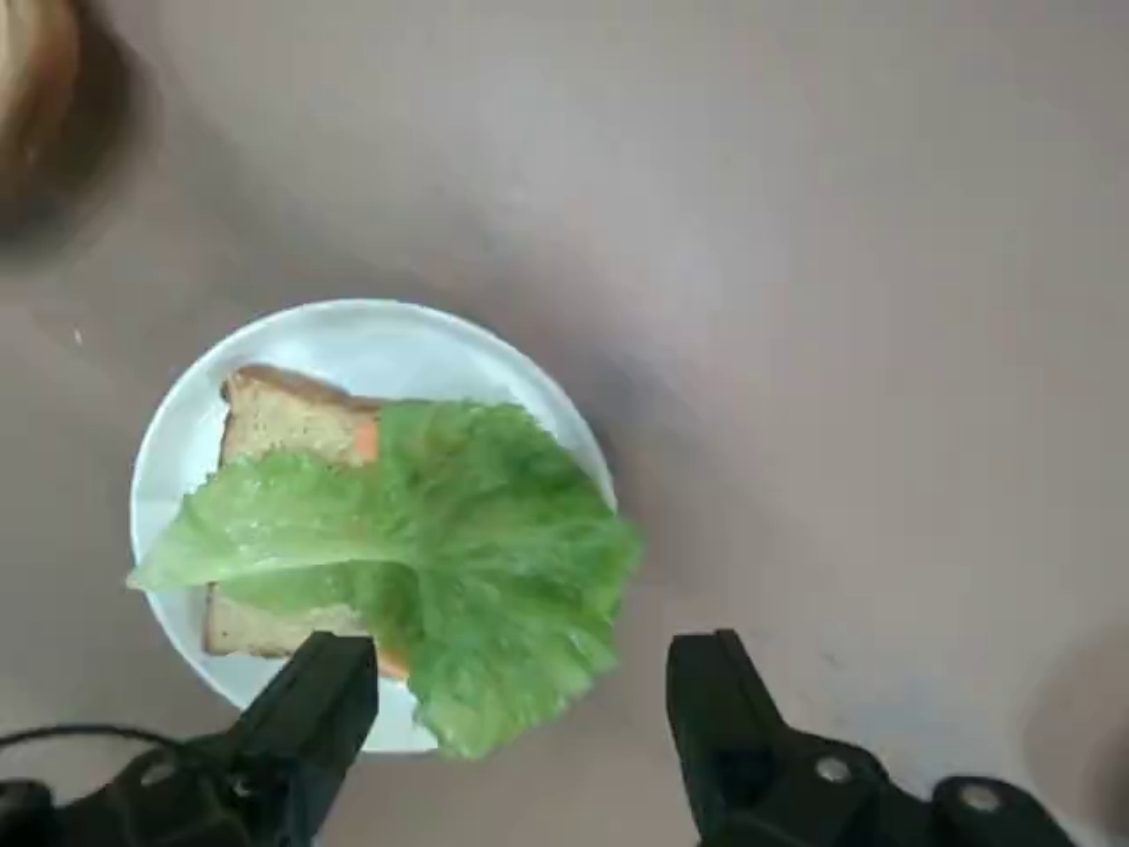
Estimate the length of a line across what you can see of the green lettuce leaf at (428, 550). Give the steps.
Actual span ~ 14.8 cm
Endpoints: (247, 455), (612, 648)
Apparent span = sqrt((612 - 247)**2 + (648 - 455)**2) = 413 px
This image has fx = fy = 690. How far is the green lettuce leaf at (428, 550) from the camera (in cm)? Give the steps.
Depth = focal length * actual span / apparent span = 690 * 14.8 / 413 = 24.7 cm
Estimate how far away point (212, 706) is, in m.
0.299
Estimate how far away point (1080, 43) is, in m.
0.243
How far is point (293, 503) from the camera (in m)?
0.231
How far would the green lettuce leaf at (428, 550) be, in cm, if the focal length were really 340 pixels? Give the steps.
Depth = focal length * actual span / apparent span = 340 * 14.8 / 413 = 12.2 cm
